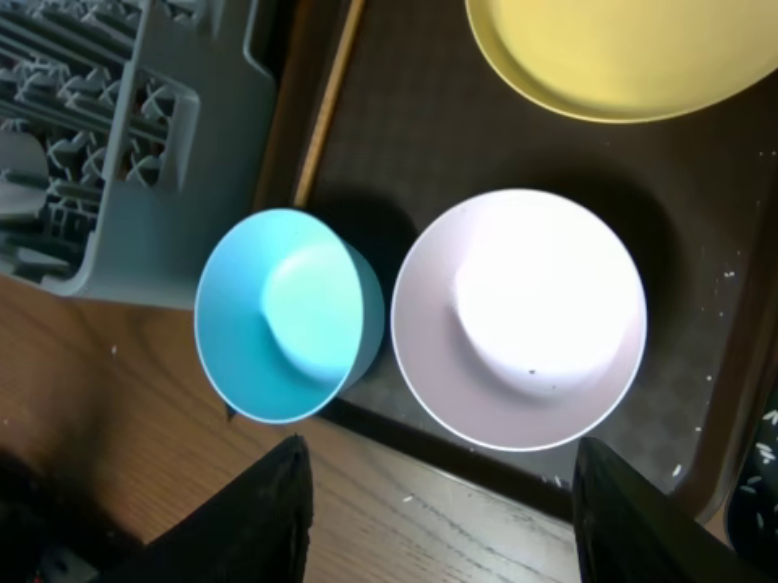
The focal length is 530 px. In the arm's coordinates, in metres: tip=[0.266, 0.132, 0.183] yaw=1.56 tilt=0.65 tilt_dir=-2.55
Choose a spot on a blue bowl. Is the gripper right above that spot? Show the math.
Blue bowl: pixel (287, 293)
Going straight down, the gripper lands at: (580, 392)
Offset right in the image ≈ -0.189 m
Offset up in the image ≈ 0.054 m
Image right, in the arm's axes = (cos(yaw), sin(yaw)) = (cos(1.56), sin(1.56)) = (0.011, 1.000)
Image up, in the arm's axes = (-sin(yaw), cos(yaw)) = (-1.000, 0.011)
Move = offset right * image right + offset up * image up = -0.189 * (0.011, 1.000) + 0.054 * (-1.000, 0.011) = (-0.056, -0.188) m
Target = tip + move = (0.266, 0.132) + (-0.056, -0.188) = (0.210, -0.056) m
Length of the move = sqrt((-0.056)^2 + (-0.188)^2) = 0.196 m
Lined up (within 0.02 m)? 0.196 >= 0.02, so no
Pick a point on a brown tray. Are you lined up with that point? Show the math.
Brown tray: pixel (406, 131)
Going straight down, the gripper lands at: (580, 392)
Offset right in the image ≈ -0.103 m
Offset up in the image ≈ 0.151 m
Image right, in the arm's axes = (cos(yaw), sin(yaw)) = (cos(1.56), sin(1.56)) = (0.011, 1.000)
Image up, in the arm's axes = (-sin(yaw), cos(yaw)) = (-1.000, 0.011)
Move = offset right * image right + offset up * image up = -0.103 * (0.011, 1.000) + 0.151 * (-1.000, 0.011) = (-0.152, -0.101) m
Target = tip + move = (0.266, 0.132) + (-0.152, -0.101) = (0.114, 0.031) m
Length of the move = sqrt((-0.152)^2 + (-0.101)^2) = 0.182 m
Lined up (within 0.02 m)? 0.182 >= 0.02, so no
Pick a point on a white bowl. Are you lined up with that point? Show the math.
White bowl: pixel (517, 310)
Going straight down, the gripper lands at: (580, 392)
Offset right in the image ≈ -0.033 m
Offset up in the image ≈ 0.041 m
Image right, in the arm's axes = (cos(yaw), sin(yaw)) = (cos(1.56), sin(1.56)) = (0.011, 1.000)
Image up, in the arm's axes = (-sin(yaw), cos(yaw)) = (-1.000, 0.011)
Move = offset right * image right + offset up * image up = -0.033 * (0.011, 1.000) + 0.041 * (-1.000, 0.011) = (-0.041, -0.033) m
Target = tip + move = (0.266, 0.132) + (-0.041, -0.033) = (0.225, 0.099) m
Length of the move = sqrt((-0.041)^2 + (-0.033)^2) = 0.053 m
Lined up (within 0.02 m)? 0.053 >= 0.02, so no
